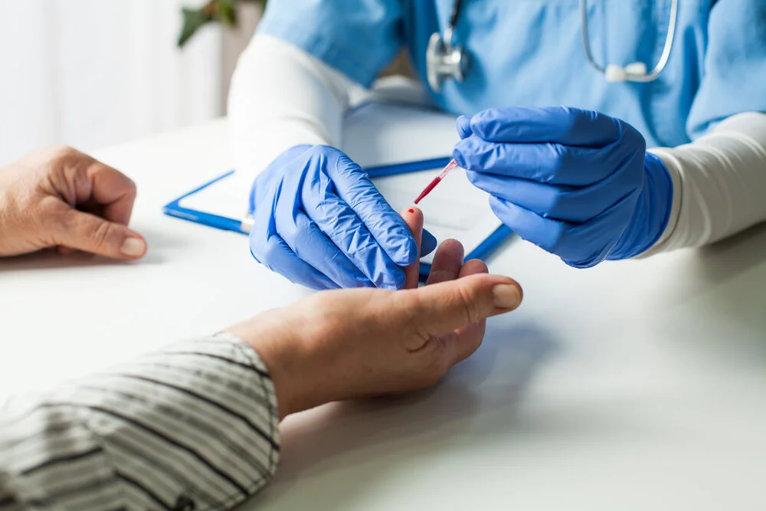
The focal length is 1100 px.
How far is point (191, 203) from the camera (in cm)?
94.8
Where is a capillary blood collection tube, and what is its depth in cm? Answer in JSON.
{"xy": [437, 180], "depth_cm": 77.2}
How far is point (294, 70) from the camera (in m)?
1.064
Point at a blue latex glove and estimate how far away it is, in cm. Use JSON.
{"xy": [567, 180], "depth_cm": 72.0}
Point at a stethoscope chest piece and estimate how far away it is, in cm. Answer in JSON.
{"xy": [444, 60], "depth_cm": 108.2}
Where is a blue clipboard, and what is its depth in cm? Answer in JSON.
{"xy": [371, 171], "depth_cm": 98.8}
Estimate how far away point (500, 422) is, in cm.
67.9
